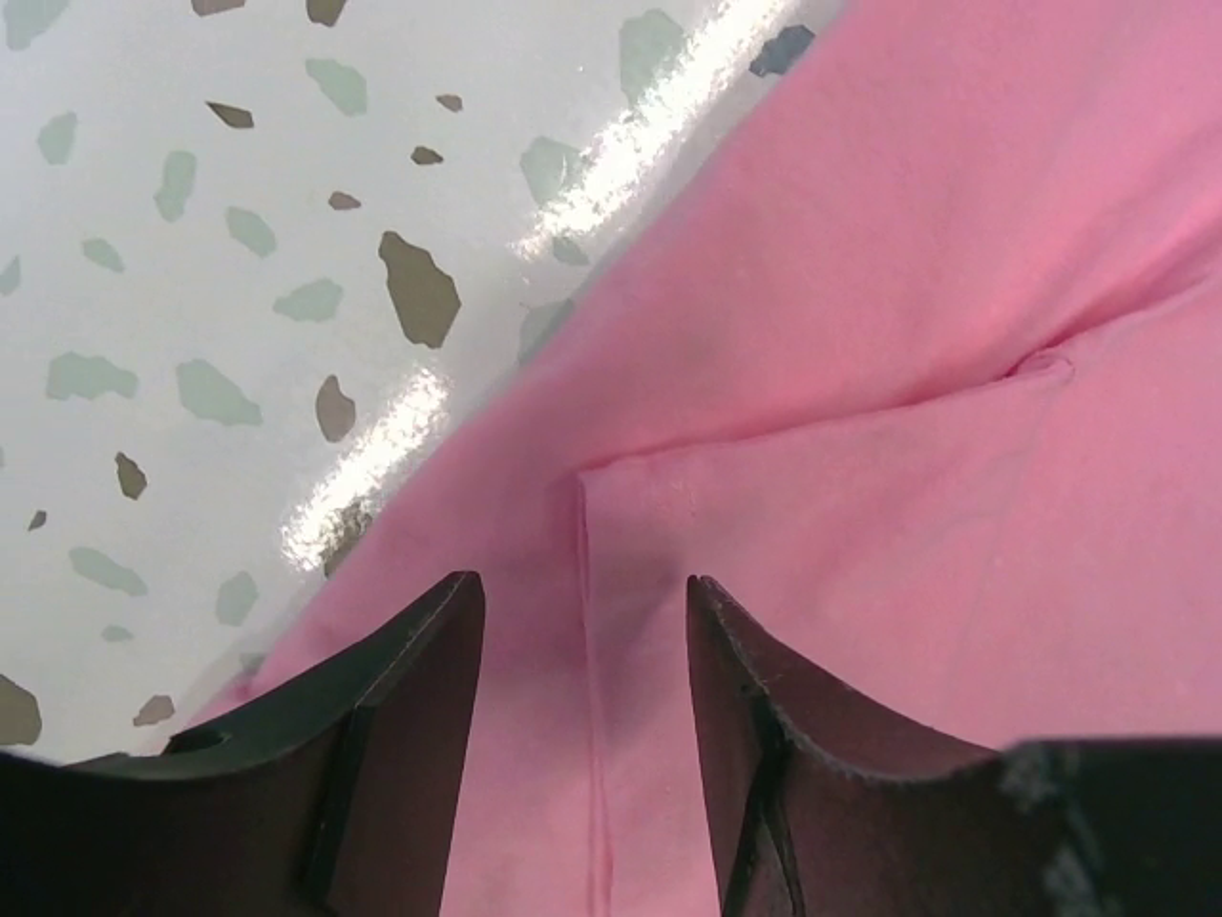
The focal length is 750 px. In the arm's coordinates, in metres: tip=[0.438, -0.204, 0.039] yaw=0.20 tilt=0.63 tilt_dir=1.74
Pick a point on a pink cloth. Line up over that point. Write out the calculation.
Pink cloth: pixel (888, 386)
Spot straight below the gripper: (583, 556)
Gap right in the picture ≈ 0.069 m
Gap up in the picture ≈ 0.037 m
Picture right, in the arm's axes = (cos(yaw), sin(yaw)) = (cos(0.20), sin(0.20)) = (0.980, 0.199)
Picture up, in the arm's axes = (-sin(yaw), cos(yaw)) = (-0.199, 0.980)
Move = gap right × picture right + gap up × picture up = 0.069 × (0.980, 0.199) + 0.037 × (-0.199, 0.980) = (0.060, 0.050) m
Target = tip + move = (0.438, -0.204) + (0.060, 0.050) = (0.498, -0.154) m
Length of the move = √(0.060² + 0.050²) = 0.078 m
Lined up before moving (within 0.02 m)? 0.078 ≥ 0.02, so no
